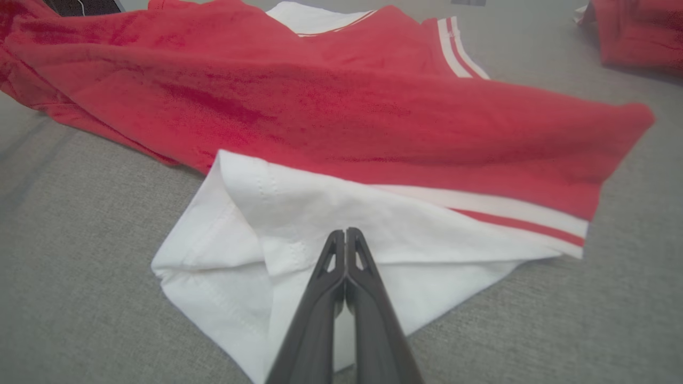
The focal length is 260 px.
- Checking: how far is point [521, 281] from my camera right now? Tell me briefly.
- The range from the camera to point [521, 281] is 0.106 metres.
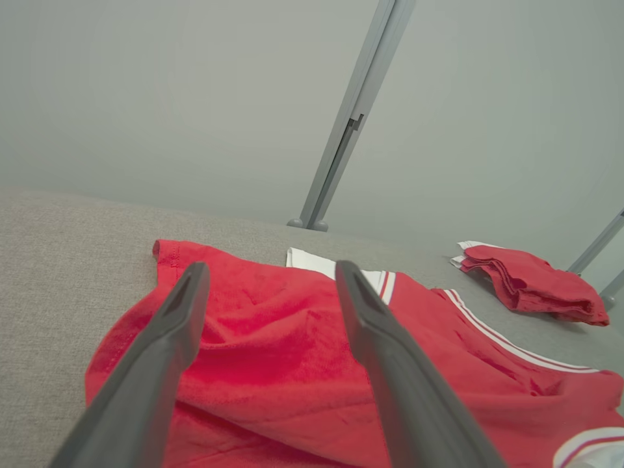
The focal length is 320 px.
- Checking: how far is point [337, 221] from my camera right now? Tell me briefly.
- The range from the camera to point [337, 221] is 0.858 metres.
